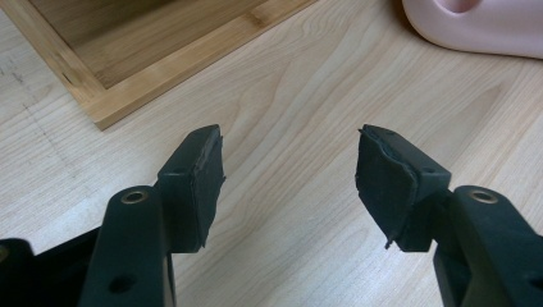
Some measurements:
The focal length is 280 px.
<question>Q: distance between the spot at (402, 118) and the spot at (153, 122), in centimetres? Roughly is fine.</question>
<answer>Just about 19 centimetres.</answer>
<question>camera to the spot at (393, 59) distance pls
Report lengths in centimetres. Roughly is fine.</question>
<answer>Around 25 centimetres.</answer>
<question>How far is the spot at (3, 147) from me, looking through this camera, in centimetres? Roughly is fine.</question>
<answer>That's 18 centimetres.</answer>
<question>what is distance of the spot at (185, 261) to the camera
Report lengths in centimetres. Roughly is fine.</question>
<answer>I'd estimate 16 centimetres.</answer>
